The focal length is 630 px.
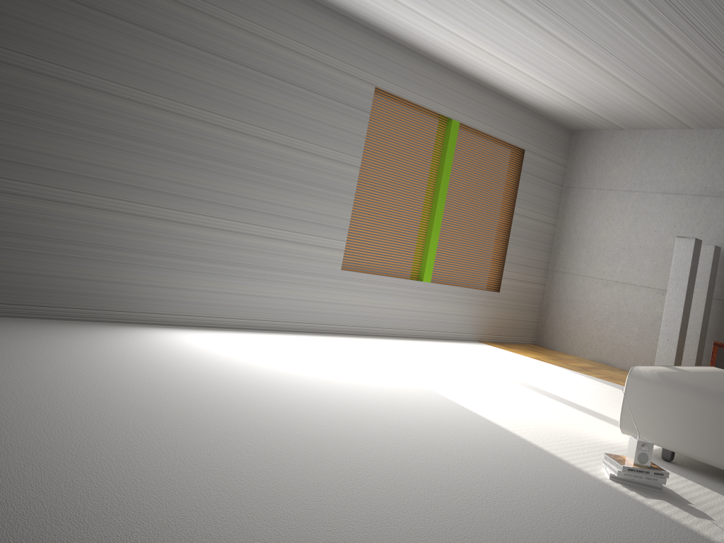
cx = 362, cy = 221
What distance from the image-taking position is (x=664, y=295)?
777 centimetres

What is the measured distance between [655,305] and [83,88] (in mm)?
6892

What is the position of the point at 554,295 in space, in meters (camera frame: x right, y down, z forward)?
(2.74, 1.06, 8.88)

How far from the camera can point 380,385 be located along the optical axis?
447 centimetres

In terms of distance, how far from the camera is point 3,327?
4.13m

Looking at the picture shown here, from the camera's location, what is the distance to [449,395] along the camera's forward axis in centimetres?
456

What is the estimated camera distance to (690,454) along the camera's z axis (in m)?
3.69

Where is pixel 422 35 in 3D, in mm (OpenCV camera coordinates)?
(610, -1874, 6304)

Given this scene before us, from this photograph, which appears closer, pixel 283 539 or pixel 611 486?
pixel 283 539

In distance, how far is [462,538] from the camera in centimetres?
225

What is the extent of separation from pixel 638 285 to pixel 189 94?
19.9 feet

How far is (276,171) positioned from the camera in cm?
578

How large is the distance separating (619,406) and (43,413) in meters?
4.57

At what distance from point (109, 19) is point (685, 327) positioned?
638cm

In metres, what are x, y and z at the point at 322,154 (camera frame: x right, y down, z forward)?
(-0.38, -0.66, 6.12)

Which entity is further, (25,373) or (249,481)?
(25,373)

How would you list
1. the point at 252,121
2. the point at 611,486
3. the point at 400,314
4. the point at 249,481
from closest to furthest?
the point at 249,481
the point at 611,486
the point at 252,121
the point at 400,314

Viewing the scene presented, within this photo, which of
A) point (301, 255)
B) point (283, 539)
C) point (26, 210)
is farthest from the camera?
point (301, 255)

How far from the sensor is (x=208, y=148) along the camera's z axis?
531cm

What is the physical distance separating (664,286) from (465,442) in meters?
5.41

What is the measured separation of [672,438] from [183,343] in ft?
10.9

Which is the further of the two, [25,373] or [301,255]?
[301,255]

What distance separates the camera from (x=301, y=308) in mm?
6131
